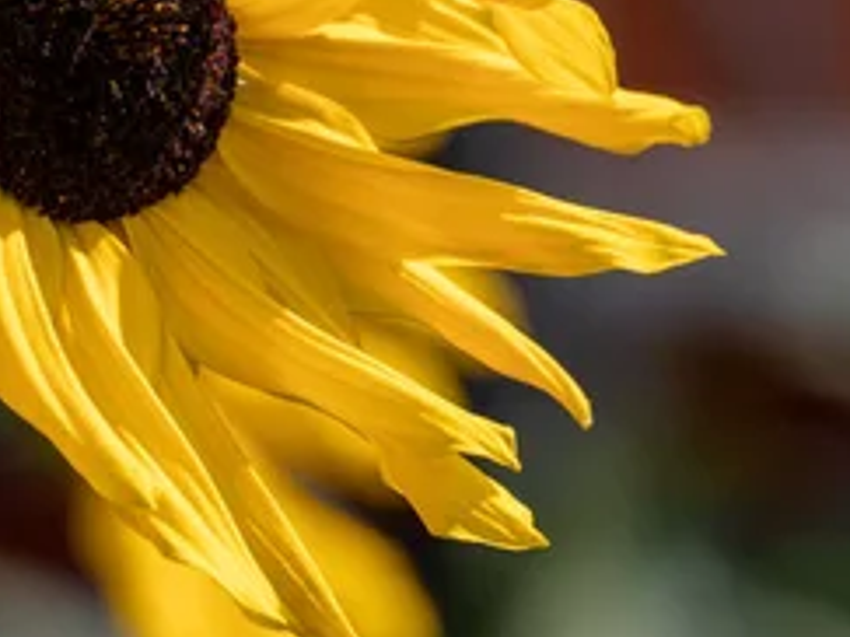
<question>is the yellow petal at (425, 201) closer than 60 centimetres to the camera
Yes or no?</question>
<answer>yes</answer>
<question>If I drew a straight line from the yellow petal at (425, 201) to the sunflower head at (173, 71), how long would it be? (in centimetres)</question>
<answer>2.3</answer>
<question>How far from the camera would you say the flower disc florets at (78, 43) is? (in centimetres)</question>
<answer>29.0</answer>
